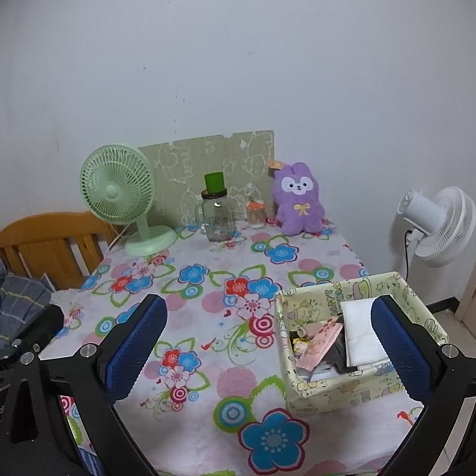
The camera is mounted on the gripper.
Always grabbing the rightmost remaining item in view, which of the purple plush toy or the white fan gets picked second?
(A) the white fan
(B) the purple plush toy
(B)
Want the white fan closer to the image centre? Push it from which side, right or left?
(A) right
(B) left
(A)
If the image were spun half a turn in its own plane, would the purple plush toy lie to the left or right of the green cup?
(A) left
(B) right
(A)
